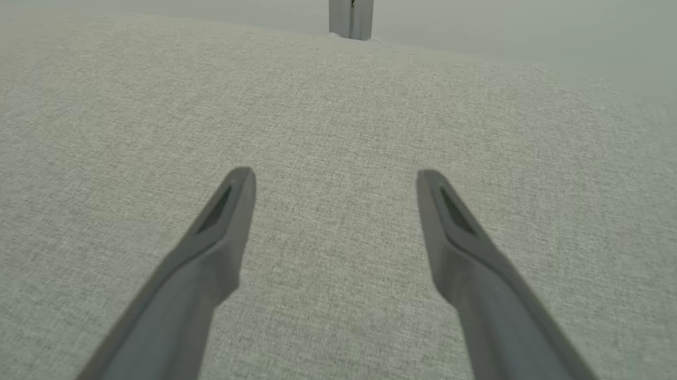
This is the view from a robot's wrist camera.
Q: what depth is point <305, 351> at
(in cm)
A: about 16.5 cm
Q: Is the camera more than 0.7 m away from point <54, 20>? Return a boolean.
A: false
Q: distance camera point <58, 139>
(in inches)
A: about 9.8 in
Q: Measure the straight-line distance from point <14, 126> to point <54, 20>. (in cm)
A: about 21.9 cm
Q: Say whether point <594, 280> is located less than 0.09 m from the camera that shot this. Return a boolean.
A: false
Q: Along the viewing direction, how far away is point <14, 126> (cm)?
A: about 25.7 cm
